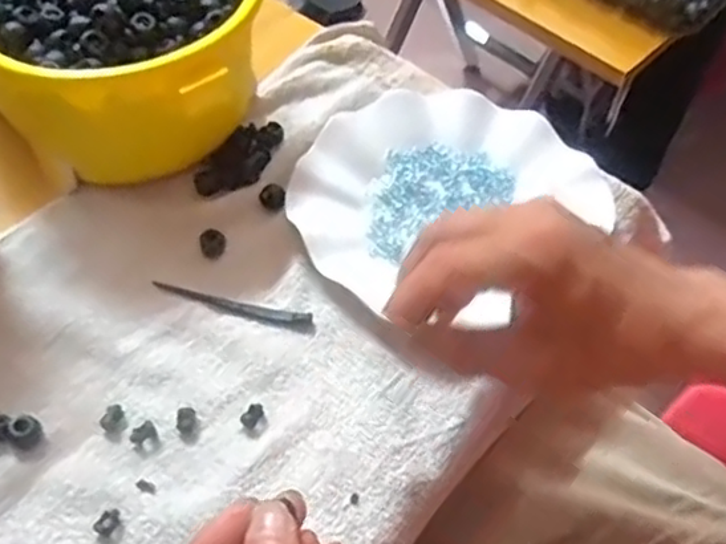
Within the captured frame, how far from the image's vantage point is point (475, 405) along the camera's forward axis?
409mm

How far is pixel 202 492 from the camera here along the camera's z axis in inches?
14.74

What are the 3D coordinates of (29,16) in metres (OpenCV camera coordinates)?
(-0.186, -0.143, 0.442)

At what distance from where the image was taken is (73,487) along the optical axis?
1.231ft

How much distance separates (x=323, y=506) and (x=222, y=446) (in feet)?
0.192

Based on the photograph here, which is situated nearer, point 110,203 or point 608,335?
point 608,335

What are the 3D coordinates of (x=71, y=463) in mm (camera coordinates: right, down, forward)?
(-141, 93, 383)

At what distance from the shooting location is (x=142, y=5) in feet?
1.435

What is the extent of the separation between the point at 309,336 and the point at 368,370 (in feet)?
0.130

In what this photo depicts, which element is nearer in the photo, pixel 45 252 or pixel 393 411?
pixel 393 411

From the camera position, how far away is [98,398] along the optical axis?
1.321 ft

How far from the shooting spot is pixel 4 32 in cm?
43.2

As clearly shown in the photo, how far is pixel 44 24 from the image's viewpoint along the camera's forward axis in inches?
17.33

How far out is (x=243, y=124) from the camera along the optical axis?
521 millimetres

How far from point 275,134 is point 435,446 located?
0.229 m

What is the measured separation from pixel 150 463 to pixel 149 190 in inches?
6.83

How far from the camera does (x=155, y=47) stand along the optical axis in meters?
0.435

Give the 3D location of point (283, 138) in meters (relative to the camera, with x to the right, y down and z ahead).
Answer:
(-0.052, -0.086, 0.511)

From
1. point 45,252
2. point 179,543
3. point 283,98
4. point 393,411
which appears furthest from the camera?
point 283,98

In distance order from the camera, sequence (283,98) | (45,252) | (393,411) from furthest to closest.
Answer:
(283,98)
(45,252)
(393,411)

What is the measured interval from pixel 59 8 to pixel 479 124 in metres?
0.264

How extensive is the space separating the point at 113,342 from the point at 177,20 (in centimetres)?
18.3
